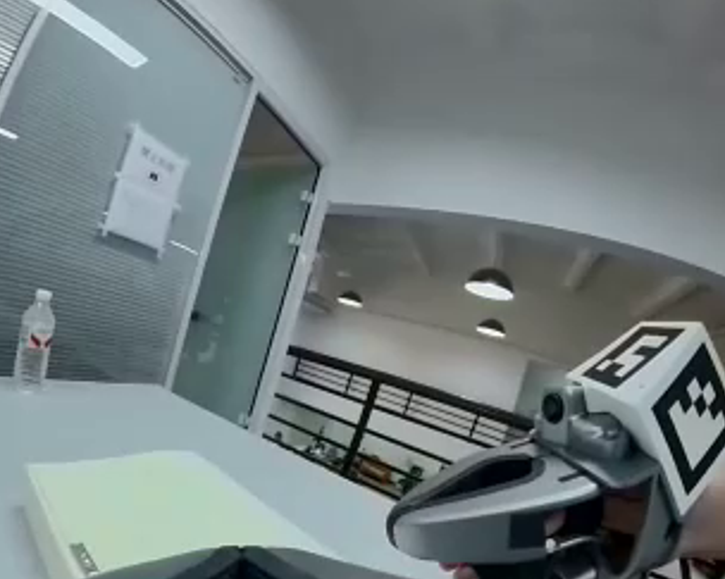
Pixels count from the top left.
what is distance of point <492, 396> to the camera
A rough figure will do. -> approx. 4.9 meters
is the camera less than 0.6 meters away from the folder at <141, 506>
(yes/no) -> yes
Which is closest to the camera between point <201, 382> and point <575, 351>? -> point <201, 382>
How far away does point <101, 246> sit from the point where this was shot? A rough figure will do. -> approx. 1.2 meters
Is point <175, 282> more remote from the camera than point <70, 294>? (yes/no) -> yes
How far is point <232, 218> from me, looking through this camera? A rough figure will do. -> approx. 2.1 meters
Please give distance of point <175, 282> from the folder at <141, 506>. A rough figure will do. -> approx. 1.5 meters
